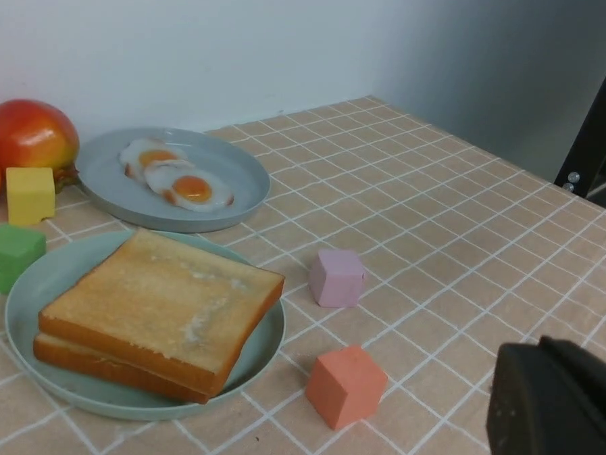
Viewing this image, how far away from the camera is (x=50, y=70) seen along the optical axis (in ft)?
1.89

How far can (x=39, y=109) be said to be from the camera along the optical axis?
0.55m

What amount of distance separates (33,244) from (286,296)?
0.20 metres

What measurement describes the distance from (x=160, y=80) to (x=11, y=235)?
29.2 centimetres

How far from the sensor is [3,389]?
1.238 feet

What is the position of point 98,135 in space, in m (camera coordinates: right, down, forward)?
(-0.217, -0.098, 0.650)

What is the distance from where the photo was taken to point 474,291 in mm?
603

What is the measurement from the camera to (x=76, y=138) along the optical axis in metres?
0.58

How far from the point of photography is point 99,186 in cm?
60.4

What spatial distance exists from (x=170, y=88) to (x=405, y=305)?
0.36m

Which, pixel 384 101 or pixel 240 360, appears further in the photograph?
pixel 384 101

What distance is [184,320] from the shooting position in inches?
15.17

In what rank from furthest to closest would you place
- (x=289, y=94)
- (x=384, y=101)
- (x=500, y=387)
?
1. (x=384, y=101)
2. (x=289, y=94)
3. (x=500, y=387)

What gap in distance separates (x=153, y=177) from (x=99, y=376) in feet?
0.91

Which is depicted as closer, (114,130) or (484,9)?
(114,130)

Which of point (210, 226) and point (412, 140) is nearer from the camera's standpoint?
point (210, 226)

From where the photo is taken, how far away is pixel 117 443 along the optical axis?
0.36 meters

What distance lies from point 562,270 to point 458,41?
65.7cm

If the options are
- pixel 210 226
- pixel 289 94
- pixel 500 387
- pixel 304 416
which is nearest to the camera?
pixel 500 387

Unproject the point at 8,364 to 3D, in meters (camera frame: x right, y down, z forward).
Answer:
(-0.191, 0.089, 0.396)

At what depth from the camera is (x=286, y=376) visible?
1.452 ft

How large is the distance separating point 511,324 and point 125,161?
0.42 meters

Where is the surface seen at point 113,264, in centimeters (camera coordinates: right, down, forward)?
(-13.0, 2.6, 41.9)
